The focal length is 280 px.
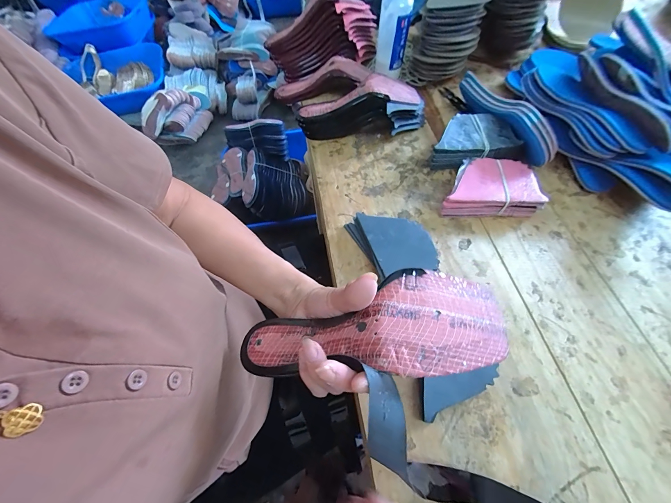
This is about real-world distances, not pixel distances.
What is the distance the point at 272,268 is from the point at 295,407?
0.713ft

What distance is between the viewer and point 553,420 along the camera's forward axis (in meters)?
0.31

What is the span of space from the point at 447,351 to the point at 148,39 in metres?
2.62

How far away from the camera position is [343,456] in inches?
16.59

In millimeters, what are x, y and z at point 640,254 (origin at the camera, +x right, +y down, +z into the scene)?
(429, 4, 401)

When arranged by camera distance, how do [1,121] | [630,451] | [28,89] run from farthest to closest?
[630,451], [28,89], [1,121]

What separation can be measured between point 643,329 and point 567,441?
0.18m

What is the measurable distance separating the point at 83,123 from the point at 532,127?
0.55 metres

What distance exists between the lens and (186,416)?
20.5 cm

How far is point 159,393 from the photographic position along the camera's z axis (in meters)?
0.19

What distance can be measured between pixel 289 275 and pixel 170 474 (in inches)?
7.16

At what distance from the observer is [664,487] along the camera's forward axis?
278 millimetres

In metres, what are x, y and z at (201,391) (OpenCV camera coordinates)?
(-0.107, 0.112, 0.228)

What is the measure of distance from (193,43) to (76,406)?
2155 millimetres

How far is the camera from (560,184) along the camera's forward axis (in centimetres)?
46.9

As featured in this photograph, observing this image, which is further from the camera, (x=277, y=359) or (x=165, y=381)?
(x=277, y=359)

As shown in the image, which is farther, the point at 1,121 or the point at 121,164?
the point at 121,164

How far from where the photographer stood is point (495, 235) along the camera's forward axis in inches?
16.73

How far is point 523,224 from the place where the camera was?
0.43 m

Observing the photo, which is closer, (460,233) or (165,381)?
(165,381)

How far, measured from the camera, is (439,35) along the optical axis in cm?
53.1

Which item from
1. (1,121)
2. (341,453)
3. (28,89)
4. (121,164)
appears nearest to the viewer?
(1,121)

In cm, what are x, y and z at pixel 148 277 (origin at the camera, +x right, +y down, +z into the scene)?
(-13.1, 1.8, 19.9)
